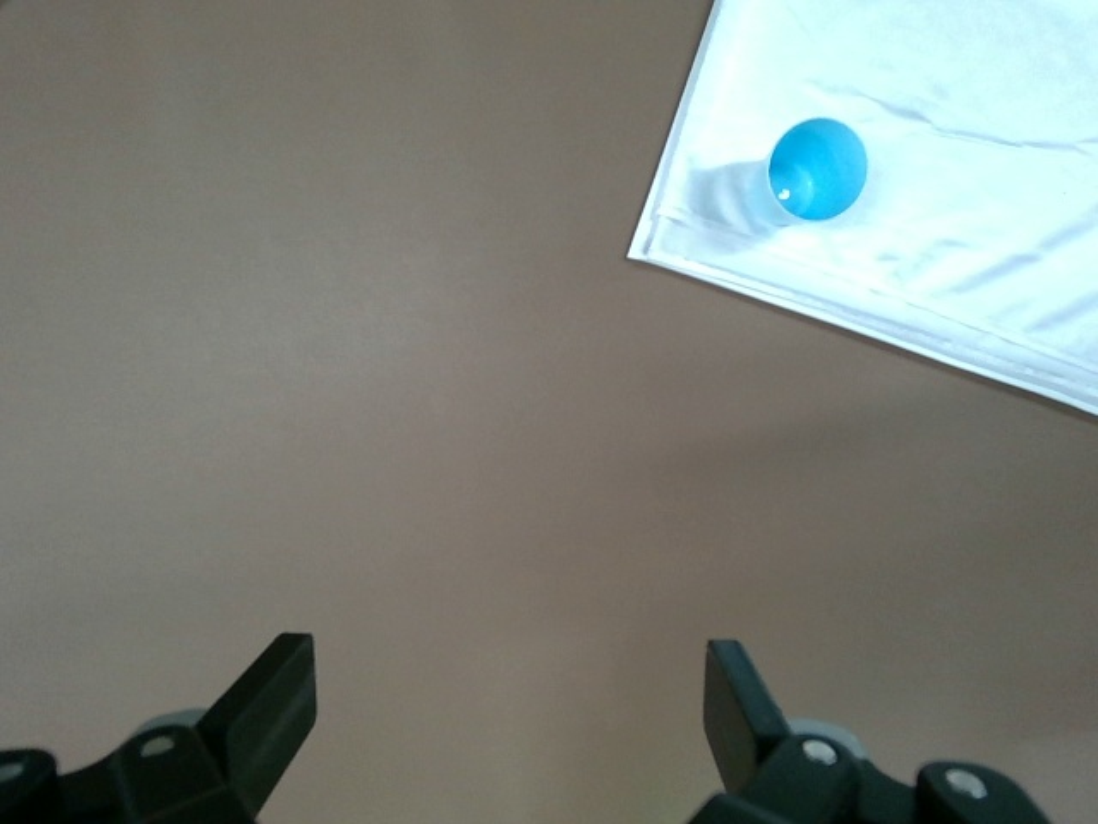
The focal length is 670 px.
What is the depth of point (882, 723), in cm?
63.9
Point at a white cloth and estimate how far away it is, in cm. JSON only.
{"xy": [963, 258], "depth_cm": 57.8}
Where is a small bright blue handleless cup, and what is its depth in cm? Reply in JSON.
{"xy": [817, 170], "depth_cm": 51.9}
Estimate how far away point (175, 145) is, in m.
0.581
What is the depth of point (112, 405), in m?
0.612
